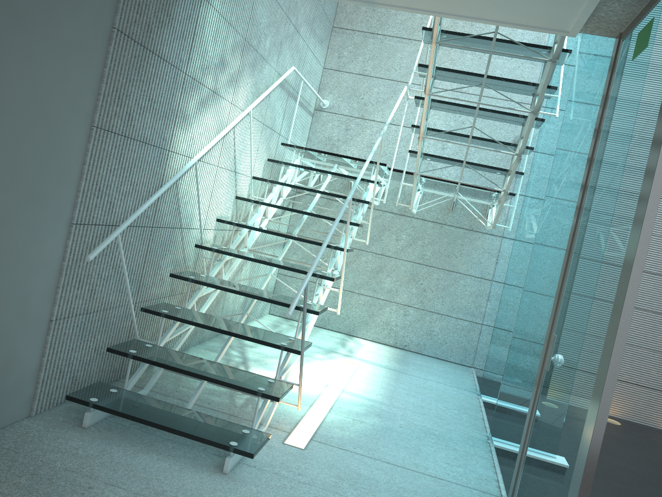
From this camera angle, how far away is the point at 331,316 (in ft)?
17.8

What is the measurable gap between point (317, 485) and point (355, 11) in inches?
174

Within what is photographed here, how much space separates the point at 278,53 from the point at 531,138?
1.97 metres

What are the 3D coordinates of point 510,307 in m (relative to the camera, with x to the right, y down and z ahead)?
(1.14, 0.50, 3.66)

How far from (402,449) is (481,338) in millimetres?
2253

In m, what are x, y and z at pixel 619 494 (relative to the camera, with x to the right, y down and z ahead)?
(1.57, 1.44, 3.11)

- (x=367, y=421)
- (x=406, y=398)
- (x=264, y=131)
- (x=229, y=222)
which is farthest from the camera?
(x=264, y=131)

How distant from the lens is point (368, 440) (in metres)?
2.91

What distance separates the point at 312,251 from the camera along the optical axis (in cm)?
548

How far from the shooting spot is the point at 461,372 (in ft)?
16.1

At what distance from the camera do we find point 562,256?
8.10ft

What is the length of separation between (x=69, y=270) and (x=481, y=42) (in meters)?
2.48

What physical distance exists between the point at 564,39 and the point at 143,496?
2.72 metres

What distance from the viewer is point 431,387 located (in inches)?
166

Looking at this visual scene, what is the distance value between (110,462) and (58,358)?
0.55 metres

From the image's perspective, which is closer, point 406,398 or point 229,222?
point 229,222

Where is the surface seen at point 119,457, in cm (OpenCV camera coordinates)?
(-80, 87, 217)

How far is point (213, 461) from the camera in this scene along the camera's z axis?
91.0 inches

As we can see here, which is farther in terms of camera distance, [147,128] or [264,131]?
[264,131]

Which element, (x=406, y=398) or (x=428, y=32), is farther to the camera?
(x=406, y=398)

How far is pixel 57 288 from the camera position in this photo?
2.33 meters

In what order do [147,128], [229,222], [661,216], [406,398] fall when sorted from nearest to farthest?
[147,128], [229,222], [406,398], [661,216]

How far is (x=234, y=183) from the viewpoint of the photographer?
12.9ft
